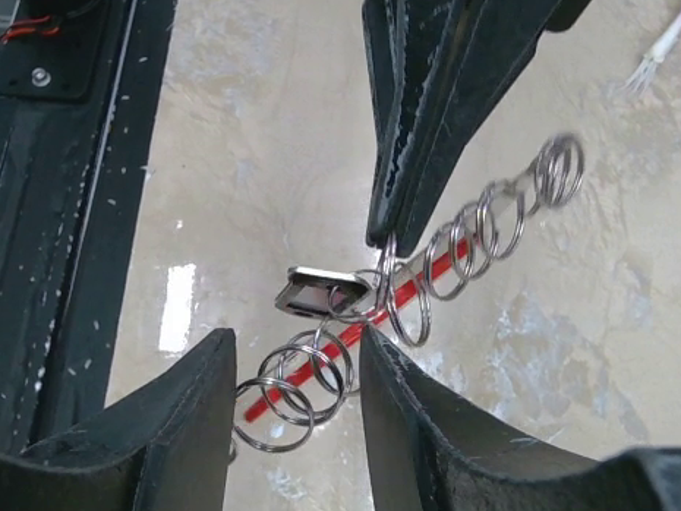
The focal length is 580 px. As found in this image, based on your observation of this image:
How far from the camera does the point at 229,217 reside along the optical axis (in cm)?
40.0

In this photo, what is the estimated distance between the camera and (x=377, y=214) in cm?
14.4

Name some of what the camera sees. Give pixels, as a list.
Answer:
- keyring (413, 299)

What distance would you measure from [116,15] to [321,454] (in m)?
0.38

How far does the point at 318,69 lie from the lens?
45.5 cm

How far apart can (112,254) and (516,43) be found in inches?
12.90

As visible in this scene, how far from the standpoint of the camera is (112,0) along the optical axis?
45.8 cm

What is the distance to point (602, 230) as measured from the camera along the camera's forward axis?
419 millimetres

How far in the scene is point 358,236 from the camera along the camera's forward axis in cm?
40.2

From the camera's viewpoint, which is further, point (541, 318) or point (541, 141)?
point (541, 141)

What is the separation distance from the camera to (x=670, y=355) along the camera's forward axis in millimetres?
387

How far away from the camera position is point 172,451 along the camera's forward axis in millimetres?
74

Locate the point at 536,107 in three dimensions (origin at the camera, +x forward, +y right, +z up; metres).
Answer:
(0.456, 0.150, 0.114)

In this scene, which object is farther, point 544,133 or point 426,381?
point 544,133

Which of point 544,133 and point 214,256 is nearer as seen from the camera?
point 214,256

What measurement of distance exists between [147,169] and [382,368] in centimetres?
34.4

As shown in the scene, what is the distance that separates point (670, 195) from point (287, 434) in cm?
32.4

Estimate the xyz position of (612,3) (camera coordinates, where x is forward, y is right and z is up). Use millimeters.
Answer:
(504, 229, 213)
